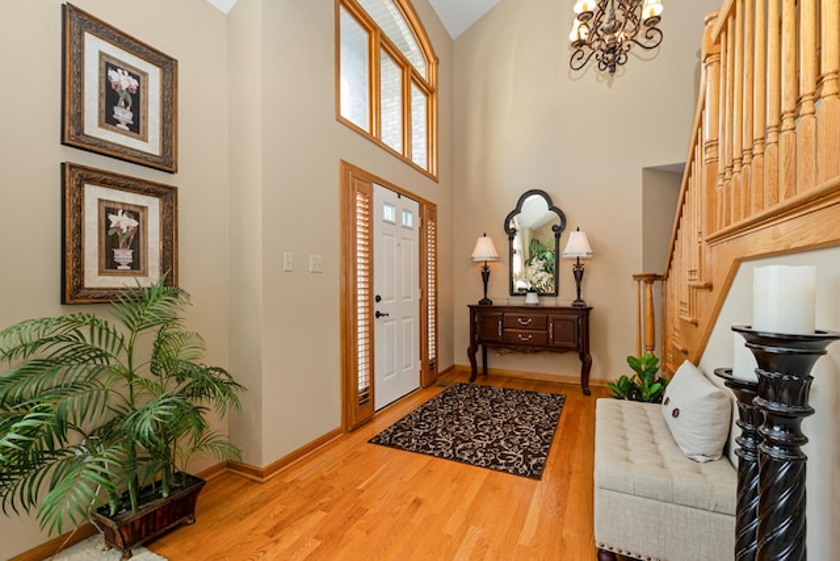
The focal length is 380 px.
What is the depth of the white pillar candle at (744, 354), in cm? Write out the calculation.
Edges: (739, 333), (739, 379)
Physical size ~ 12.9 cm
Size in pixels = 379 - 333 = 46 px
Distance from the camera = focal length * physical size / size in pixels = 380 * 12.9 / 46 = 106.6 cm
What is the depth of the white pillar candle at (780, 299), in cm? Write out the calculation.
Edges: (782, 264), (782, 334)
Physical size ~ 14.7 cm
Size in pixels = 334 - 264 = 70 px
Distance from the camera = focal length * physical size / size in pixels = 380 * 14.7 / 70 = 79.8 cm
